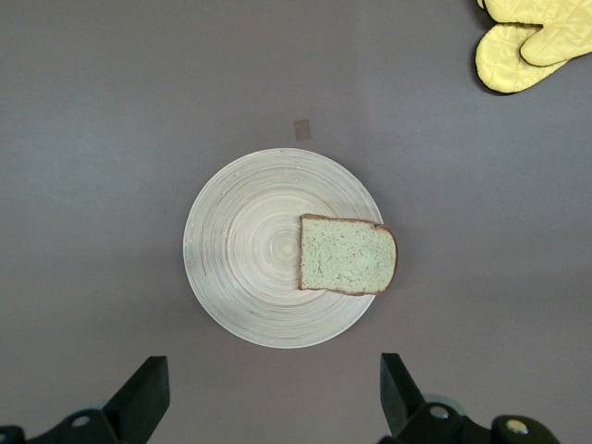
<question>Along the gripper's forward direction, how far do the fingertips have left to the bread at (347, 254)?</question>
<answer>0.358 m.</answer>
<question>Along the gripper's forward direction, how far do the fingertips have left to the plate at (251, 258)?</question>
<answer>0.399 m.</answer>
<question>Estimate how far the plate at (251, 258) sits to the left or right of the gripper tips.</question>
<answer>I'd say 0.065 m left.</answer>
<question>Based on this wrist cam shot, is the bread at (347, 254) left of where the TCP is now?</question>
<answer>no</answer>
